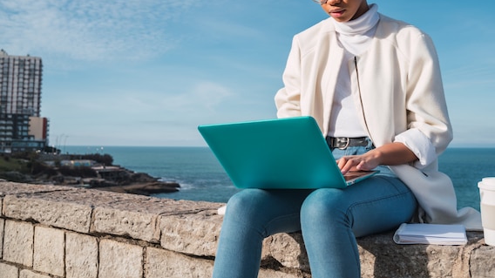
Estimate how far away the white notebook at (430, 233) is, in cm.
166.0
